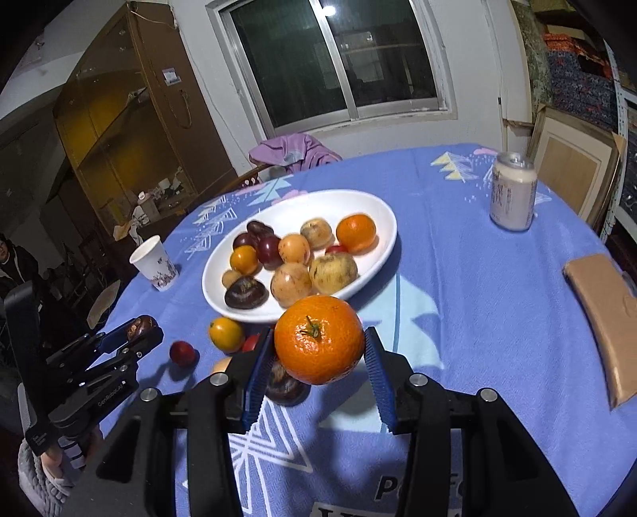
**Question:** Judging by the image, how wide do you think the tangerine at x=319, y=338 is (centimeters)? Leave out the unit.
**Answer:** 4.1

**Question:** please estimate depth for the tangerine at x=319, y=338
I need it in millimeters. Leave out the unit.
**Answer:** 101

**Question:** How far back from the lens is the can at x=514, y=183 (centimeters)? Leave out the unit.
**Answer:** 20.4

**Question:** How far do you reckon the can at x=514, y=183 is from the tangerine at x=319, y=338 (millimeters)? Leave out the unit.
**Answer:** 279

